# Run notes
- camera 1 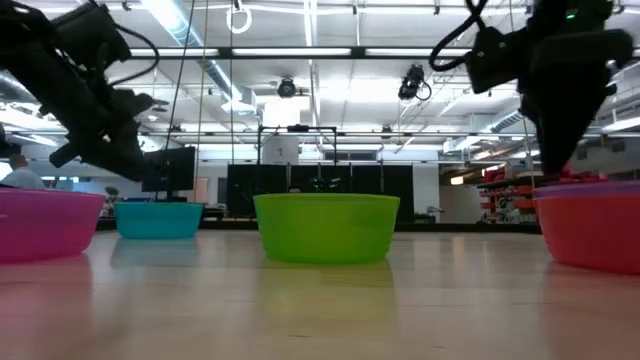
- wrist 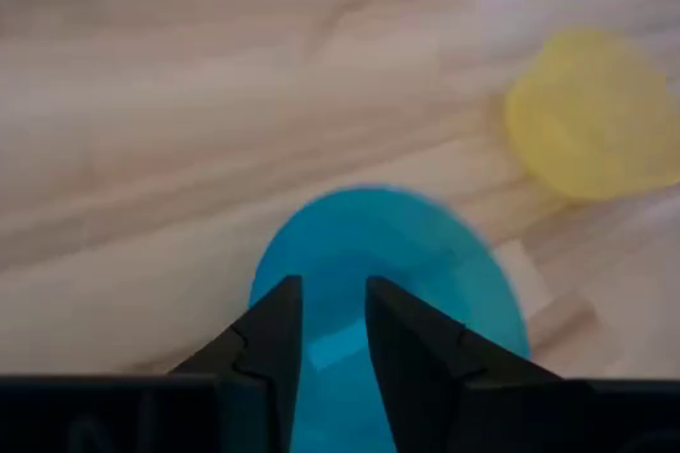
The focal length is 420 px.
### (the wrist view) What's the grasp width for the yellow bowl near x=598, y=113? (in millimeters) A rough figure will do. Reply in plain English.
116 millimeters, roughly.

